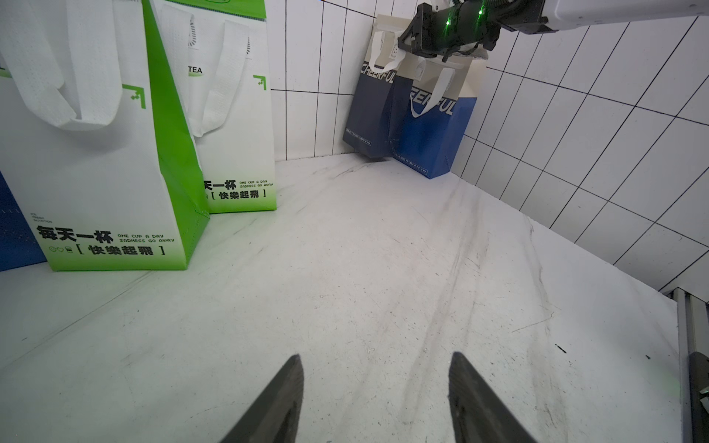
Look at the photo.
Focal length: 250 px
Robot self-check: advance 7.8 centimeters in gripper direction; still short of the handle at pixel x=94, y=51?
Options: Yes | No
Yes
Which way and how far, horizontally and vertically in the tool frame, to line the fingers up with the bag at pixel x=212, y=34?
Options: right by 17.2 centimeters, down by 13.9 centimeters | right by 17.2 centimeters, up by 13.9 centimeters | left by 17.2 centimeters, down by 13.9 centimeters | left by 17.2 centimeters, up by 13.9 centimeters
left by 17.2 centimeters, up by 13.9 centimeters
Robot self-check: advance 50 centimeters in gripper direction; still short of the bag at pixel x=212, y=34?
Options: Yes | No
No
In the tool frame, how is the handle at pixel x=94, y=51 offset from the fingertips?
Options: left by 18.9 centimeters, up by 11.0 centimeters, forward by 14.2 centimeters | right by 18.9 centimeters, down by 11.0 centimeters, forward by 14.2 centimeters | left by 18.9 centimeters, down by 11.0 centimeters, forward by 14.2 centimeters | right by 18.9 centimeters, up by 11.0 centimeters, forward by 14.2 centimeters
left by 18.9 centimeters, up by 11.0 centimeters, forward by 14.2 centimeters
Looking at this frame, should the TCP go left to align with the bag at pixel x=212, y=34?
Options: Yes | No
Yes
